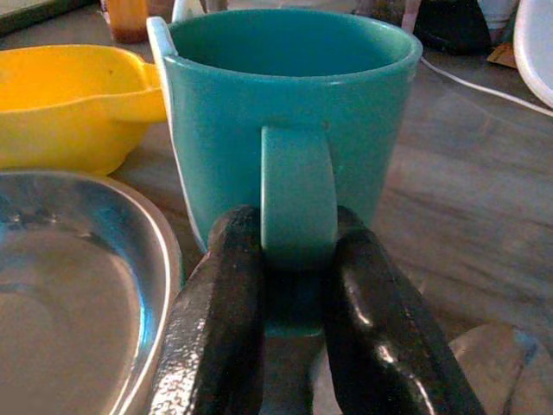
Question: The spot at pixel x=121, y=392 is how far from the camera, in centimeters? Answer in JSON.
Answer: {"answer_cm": 10.8}

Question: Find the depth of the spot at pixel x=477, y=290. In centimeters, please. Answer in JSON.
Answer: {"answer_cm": 14.5}

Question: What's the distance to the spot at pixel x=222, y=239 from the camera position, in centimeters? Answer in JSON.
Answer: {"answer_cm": 7.4}

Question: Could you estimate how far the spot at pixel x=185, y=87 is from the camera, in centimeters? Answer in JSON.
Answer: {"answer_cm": 8.6}

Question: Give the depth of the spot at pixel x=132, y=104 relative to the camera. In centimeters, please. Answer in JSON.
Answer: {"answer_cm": 16.2}

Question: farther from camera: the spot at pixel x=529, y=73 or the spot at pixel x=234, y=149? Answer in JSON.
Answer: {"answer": "spot at pixel x=529, y=73"}

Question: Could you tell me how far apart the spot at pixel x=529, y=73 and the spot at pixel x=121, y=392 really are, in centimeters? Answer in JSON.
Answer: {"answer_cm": 31.3}

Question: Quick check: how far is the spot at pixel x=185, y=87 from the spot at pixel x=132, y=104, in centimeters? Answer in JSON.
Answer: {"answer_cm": 9.0}

